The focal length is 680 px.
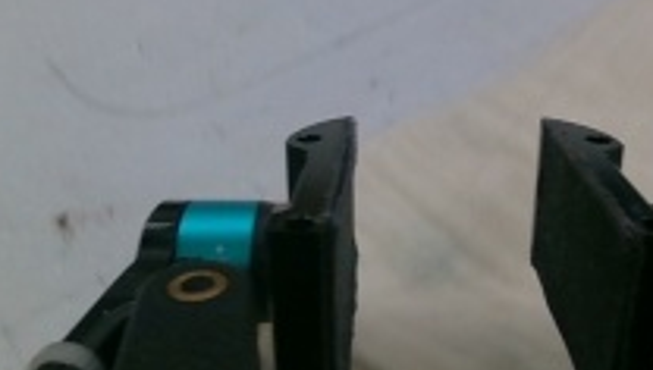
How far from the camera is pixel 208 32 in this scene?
0.651 ft

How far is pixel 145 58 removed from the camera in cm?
19.2

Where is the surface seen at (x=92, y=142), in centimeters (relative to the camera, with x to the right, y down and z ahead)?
(-5.7, -1.1, 17.2)

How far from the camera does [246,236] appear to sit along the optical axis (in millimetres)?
78

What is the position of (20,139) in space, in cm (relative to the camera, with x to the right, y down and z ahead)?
(-7.5, -1.1, 17.3)

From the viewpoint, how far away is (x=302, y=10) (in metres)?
0.206

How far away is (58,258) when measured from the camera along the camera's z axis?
0.152 m

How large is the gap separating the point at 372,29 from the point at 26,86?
3.78 inches

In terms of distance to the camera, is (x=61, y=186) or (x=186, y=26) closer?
(x=61, y=186)

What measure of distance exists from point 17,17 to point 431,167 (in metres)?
0.128

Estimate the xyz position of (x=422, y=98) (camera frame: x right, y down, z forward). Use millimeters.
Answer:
(26, -24, 185)

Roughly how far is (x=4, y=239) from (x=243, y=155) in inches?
2.19

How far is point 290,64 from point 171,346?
0.459ft

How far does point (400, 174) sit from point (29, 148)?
0.295 feet

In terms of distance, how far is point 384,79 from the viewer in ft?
0.620

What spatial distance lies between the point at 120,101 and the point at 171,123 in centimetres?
1.6

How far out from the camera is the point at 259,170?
16.8 centimetres

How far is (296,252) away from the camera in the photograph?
71 millimetres

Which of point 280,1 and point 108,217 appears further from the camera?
point 280,1

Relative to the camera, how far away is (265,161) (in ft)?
0.558
